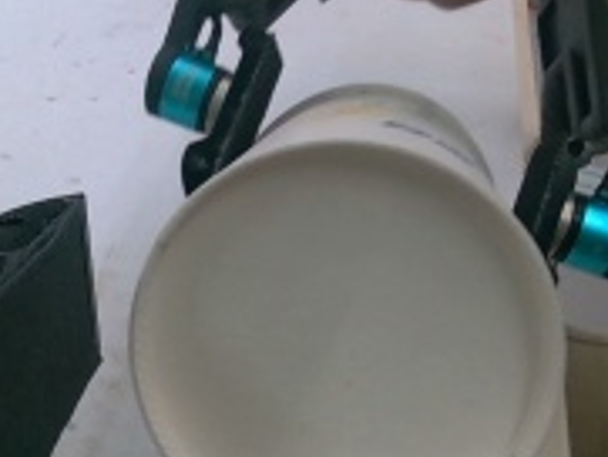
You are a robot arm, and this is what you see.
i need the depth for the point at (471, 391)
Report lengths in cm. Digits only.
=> 9
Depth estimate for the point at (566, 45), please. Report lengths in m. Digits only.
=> 0.16
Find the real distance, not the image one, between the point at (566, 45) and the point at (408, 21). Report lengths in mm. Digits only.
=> 282
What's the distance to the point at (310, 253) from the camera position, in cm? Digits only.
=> 8
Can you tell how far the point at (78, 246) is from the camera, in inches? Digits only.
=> 4
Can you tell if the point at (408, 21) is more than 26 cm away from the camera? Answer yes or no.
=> yes
